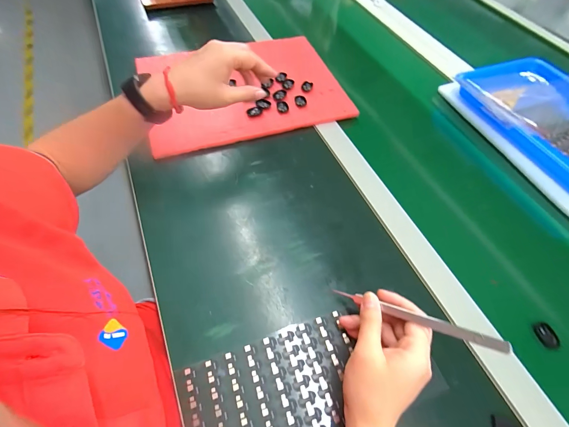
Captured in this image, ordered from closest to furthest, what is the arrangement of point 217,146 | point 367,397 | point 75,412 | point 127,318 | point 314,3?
1. point 75,412
2. point 367,397
3. point 127,318
4. point 217,146
5. point 314,3

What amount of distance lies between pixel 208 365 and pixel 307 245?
0.572ft

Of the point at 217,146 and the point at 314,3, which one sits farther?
the point at 314,3

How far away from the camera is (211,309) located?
317 mm

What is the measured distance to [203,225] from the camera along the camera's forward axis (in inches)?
14.67

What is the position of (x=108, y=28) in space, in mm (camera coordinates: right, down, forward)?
(-493, -518, 793)

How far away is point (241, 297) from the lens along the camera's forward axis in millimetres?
326

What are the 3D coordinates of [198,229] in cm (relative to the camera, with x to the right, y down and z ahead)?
(-11.3, 2.1, 37.1)

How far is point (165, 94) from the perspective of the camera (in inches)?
12.50

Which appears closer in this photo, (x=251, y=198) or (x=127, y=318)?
(x=127, y=318)

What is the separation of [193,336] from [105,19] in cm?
90.9

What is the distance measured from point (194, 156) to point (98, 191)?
0.139 m

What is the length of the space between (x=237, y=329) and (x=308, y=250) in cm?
12.6

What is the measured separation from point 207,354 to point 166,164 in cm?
27.0

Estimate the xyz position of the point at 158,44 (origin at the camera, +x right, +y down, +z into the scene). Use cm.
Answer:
(-34.3, -46.0, 76.7)

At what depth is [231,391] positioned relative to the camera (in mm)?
278

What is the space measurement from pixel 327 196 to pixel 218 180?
0.162m

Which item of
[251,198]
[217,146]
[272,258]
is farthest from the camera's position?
[217,146]

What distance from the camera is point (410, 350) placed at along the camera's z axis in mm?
242

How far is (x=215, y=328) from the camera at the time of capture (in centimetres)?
30.7

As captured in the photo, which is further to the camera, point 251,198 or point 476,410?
point 251,198

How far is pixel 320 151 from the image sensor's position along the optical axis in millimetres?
446

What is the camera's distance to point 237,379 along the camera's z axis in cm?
28.3
